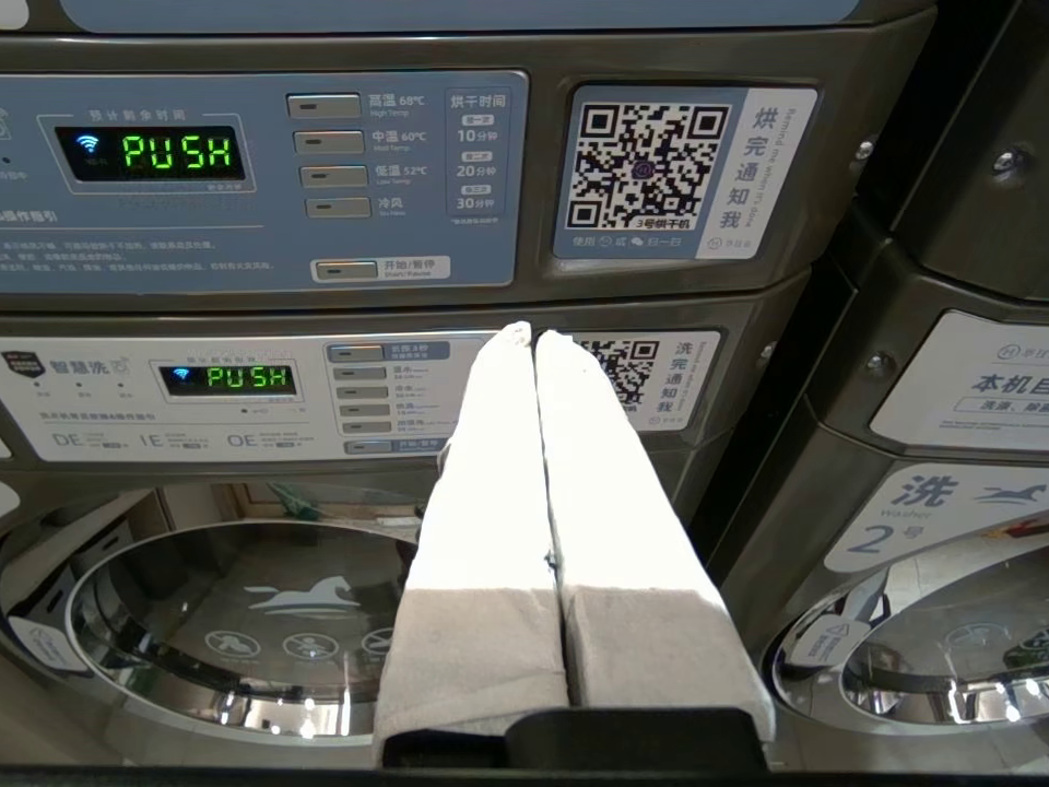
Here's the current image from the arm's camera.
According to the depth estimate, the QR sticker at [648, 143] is 30.1cm from the camera.
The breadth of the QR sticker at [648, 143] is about 6.1cm.
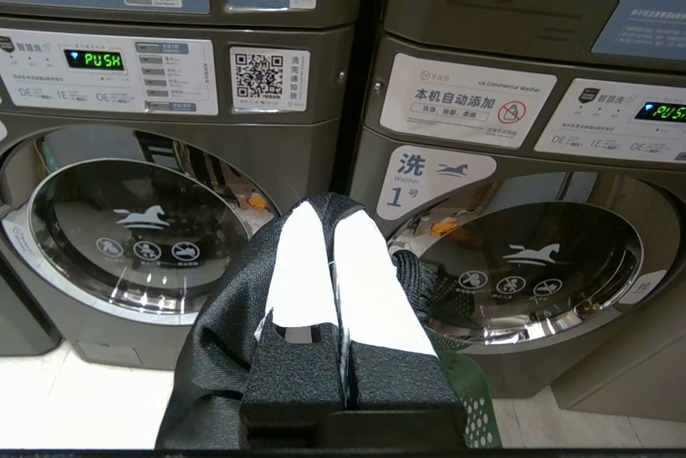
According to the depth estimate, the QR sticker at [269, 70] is 53.2cm from the camera.
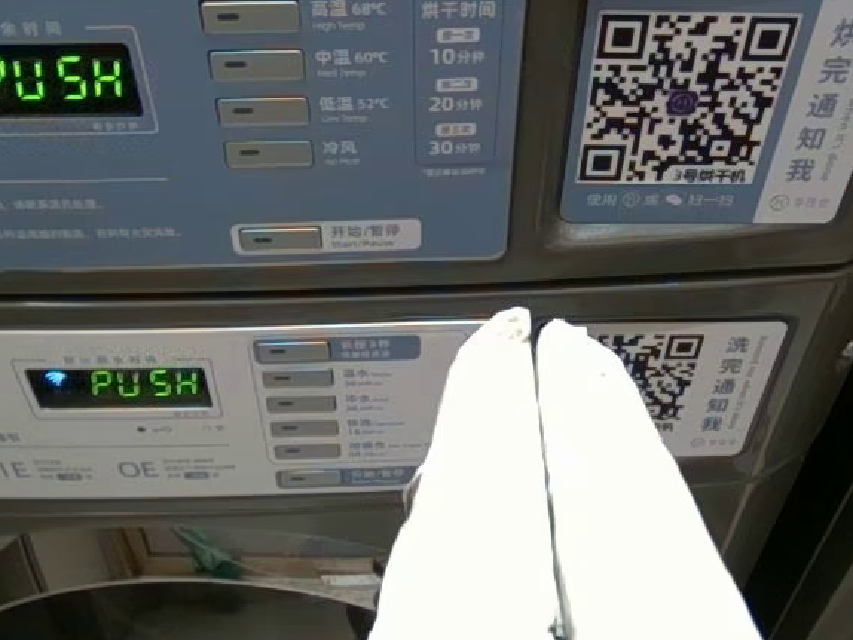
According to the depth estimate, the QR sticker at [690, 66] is 30.2cm from the camera.
